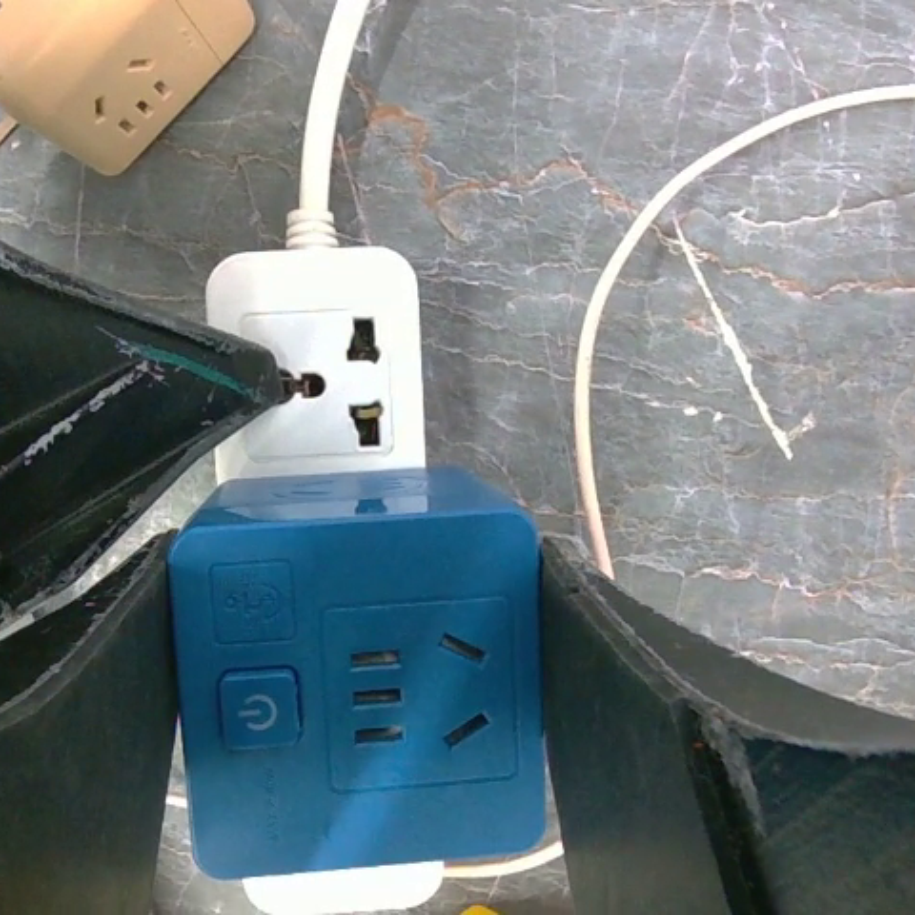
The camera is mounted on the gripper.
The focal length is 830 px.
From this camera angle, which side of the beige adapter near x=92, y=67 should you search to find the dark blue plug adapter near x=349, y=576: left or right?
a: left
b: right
b

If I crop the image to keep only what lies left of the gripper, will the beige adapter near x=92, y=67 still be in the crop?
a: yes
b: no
a

